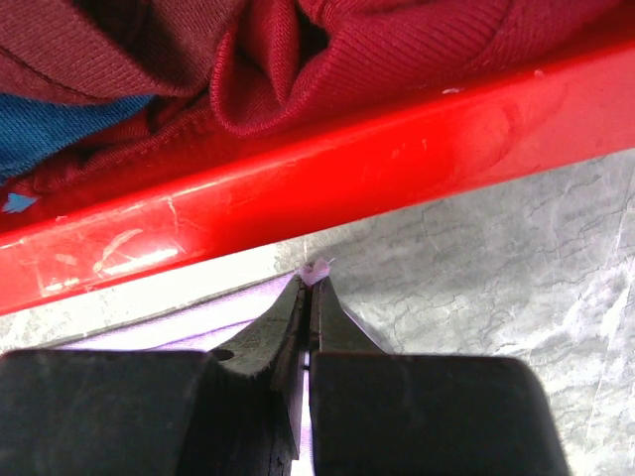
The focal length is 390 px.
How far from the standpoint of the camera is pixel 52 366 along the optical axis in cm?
3.3

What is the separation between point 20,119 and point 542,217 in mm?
150

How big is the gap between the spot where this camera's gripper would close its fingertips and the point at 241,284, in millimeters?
28

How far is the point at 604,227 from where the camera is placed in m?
0.136

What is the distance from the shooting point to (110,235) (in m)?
0.060

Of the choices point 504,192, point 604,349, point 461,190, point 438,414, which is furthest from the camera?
point 604,349

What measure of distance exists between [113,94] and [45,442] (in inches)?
2.53

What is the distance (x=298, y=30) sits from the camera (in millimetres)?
68

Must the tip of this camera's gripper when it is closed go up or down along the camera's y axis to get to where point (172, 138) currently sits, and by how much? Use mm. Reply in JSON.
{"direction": "up", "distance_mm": 42}

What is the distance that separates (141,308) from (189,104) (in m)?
0.099

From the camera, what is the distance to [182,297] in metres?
0.157

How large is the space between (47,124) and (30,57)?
16 mm

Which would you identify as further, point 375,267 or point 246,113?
point 375,267

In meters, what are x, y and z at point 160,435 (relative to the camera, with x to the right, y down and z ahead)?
(-0.013, 0.015, 0.030)

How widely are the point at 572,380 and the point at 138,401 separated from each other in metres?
0.185

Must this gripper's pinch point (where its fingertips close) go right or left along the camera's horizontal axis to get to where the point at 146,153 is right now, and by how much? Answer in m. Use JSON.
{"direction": "left", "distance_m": 0.038}

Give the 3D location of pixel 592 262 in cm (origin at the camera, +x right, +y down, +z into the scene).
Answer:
(9.8, 1.0, 14.2)

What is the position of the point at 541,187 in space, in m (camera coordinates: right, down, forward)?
(0.074, -0.016, 0.132)

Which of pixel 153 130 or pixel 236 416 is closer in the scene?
pixel 236 416

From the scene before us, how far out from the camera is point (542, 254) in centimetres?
14.2

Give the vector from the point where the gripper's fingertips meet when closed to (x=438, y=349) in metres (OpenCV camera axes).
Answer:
(0.052, 0.028, 0.011)

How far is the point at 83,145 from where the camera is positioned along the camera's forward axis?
8.9 centimetres

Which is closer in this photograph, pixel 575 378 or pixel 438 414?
pixel 438 414

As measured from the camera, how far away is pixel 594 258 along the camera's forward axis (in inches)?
5.56

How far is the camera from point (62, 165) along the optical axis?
0.285 ft

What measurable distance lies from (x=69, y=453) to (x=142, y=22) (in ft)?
0.223

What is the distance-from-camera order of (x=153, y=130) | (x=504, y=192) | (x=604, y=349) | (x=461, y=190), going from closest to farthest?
(x=461, y=190) < (x=153, y=130) < (x=504, y=192) < (x=604, y=349)
